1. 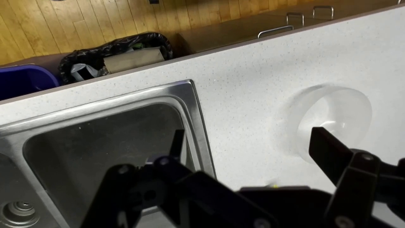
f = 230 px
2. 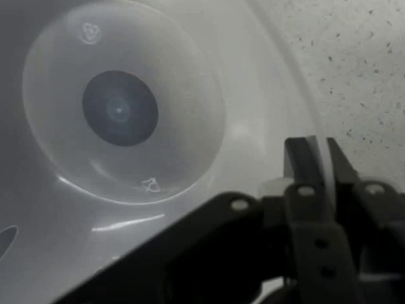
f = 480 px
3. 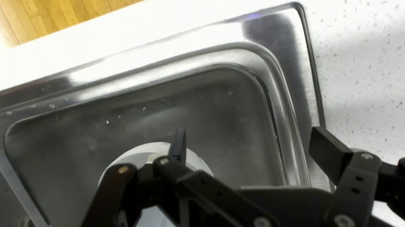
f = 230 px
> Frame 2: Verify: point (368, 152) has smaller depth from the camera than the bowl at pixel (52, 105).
no
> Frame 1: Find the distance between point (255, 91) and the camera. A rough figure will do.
I'd say 56cm.
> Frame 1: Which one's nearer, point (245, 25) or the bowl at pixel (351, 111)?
The bowl at pixel (351, 111) is the nearer one.
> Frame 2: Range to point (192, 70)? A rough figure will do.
About 23cm from the camera.
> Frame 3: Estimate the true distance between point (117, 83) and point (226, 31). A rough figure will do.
13cm
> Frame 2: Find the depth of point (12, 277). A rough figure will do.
Roughly 23cm.
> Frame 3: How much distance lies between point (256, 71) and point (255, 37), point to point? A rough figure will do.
Roughly 3cm in a straight line.
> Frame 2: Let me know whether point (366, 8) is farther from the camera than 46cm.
no
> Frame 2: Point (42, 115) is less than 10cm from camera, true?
no
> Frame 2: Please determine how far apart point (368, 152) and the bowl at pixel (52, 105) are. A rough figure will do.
~20cm
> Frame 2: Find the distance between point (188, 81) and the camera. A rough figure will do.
It's 23cm away.
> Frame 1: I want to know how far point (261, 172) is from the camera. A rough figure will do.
About 67cm.
